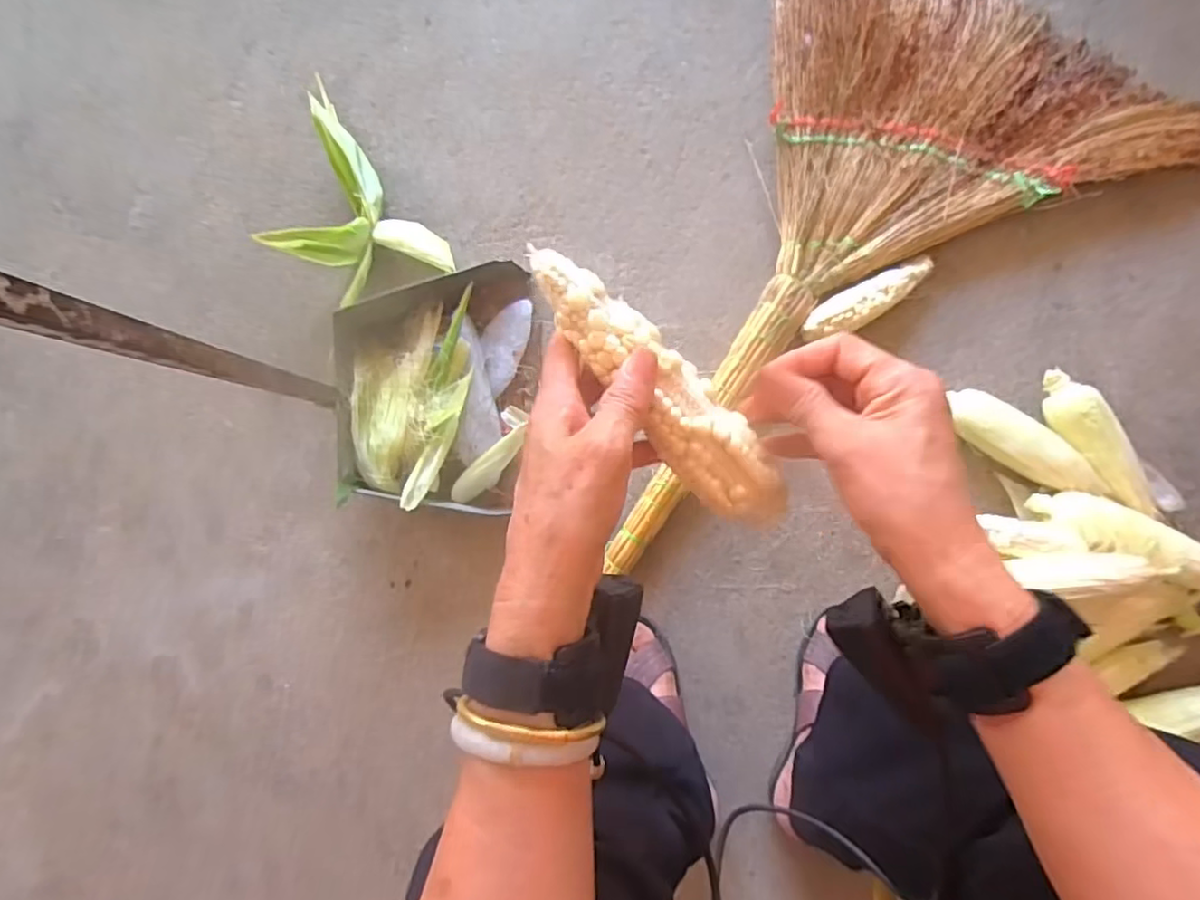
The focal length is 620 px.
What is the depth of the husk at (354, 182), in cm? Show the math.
Edge pixels: (308, 93), (447, 274)
Physical span ≈ 29.4 cm
Apparent span = √((447 − 308)² + (274 − 93)²) = 228 px
Depth = focal length × physical span / apparent span = 620 × 29.4 / 228 = 79.9 cm
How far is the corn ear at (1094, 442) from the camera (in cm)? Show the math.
Edge pixels: (1042, 382), (1161, 514)
Physical span ≈ 19.3 cm
Apparent span = √((1161 − 1042)² + (514 − 382)²) = 178 px
Depth = focal length × physical span / apparent span = 620 × 19.3 / 178 = 67.2 cm
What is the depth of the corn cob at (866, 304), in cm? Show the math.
Edge pixels: (800, 335), (933, 268)
Physical span ≈ 17.1 cm
Apparent span = √((933 − 800)² + (335 − 268)²) = 149 px
Depth = focal length × physical span / apparent span = 620 × 17.1 / 149 = 71.2 cm
